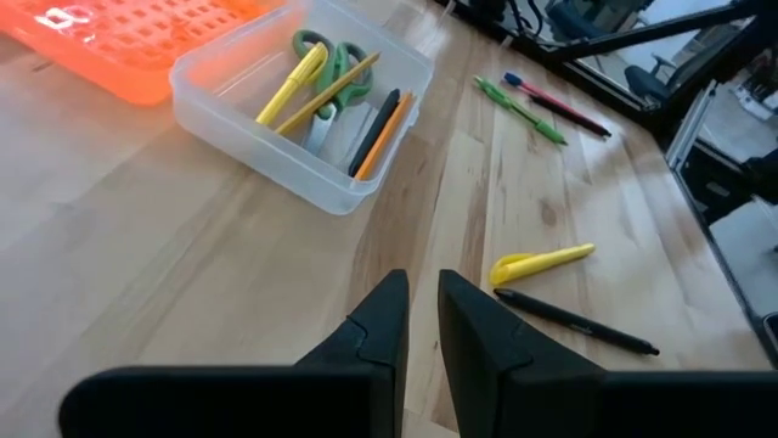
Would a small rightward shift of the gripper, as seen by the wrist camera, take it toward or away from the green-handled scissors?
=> away from
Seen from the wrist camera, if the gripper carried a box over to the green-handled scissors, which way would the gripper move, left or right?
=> left
